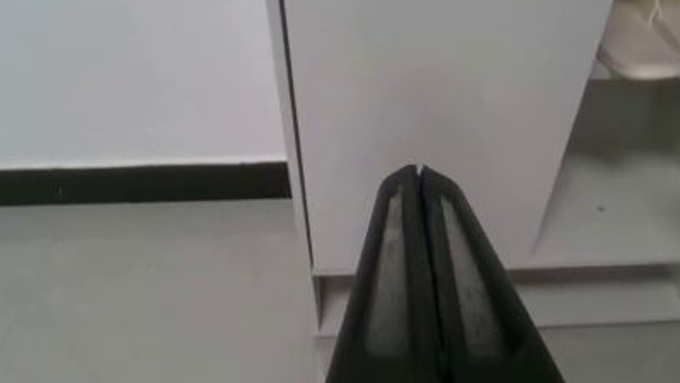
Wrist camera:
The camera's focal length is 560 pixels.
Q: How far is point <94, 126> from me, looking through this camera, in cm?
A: About 74.6 centimetres.
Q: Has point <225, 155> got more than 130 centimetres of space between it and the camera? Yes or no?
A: No.
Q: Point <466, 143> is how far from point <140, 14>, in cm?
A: It's about 41.1 centimetres.
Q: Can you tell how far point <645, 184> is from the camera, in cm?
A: 63.2 centimetres, roughly.
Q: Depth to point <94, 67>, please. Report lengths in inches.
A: About 27.3 inches from the camera.
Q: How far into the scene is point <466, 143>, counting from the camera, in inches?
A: The camera is 18.4 inches from point <466, 143>.
